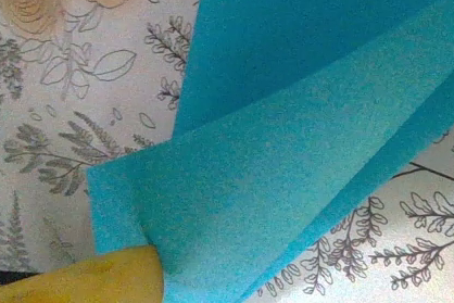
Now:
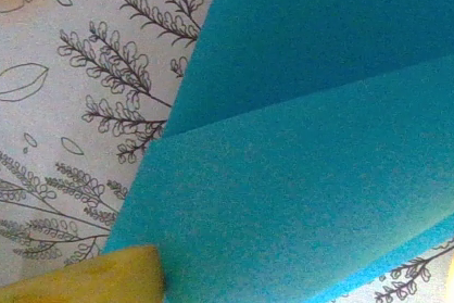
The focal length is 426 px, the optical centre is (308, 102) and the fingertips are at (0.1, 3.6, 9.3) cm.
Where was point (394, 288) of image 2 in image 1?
[410, 273]
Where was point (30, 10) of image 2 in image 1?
[128, 6]
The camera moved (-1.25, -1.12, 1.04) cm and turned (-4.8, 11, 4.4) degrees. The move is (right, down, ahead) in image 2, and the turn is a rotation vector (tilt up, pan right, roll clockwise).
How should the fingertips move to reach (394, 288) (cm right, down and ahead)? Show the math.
Match in image 1: (410, 273)
Lens distortion: small
Without the rotation = (410, 273) rotated by (4.8, -11, -4.4) degrees = (335, 224)
Parallax in y = 224 - 288 = -64 px
Pixels from centre = 224 - 102 = 122 px
Depth = (focal length * move down - pixels from centre * move ahead) / parallax = (426 * (-1.12) - 122 * 1.04) / (-64) = (-477.12 - 126.88) / (-64) = -604 / (-64) = 9.4 cm
Right of the camera = (x - centre x) * depth / focal length = (394 - 308) * 9.4 / 426 = 1.9 cm
Down from the camera = (y - centre y) * depth / focal length = (288 - 102) * 9.4 / 426 = 4.1 cm
Offset = (right, down, depth) - fingertips = (1.9, 4.1, 9.4) - (0.1, 3.6, 9.3) = (1.8, 0.5, 0.1) cm
Between the fingers? yes
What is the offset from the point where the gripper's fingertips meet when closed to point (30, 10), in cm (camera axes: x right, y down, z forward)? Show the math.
Match in image 1: (128, 6)
Lens distortion: small
Without the rotation = (128, 6) rotated by (4.8, -11, -4.4) degrees = (6, -26)
Parallax in y = -26 - 10 = -36 px
Pixels from centre = -26 - 102 = -128 px
Depth = (focal length * move down - pixels from centre * move ahead) / parallax = (426 * (-1.12) - (-128) * 1.04) / (-36) = (-477.12 - (-133.12)) / (-36) = -344 / (-36) = 9.6 cm
Right of the camera = (x - centre x) * depth / focal length = (30 - 308) * 9.6 / 426 = -6.3 cm
Down from the camera = (y - centre y) * depth / focal length = (10 - 102) * 9.6 / 426 = -2.1 cm
Offset = (right, down, depth) - fingertips = (-6.3, -2.1, 9.6) - (0.1, 3.6, 9.3) = (-6.4, -5.7, 0.3) cm
Between the fingers? no
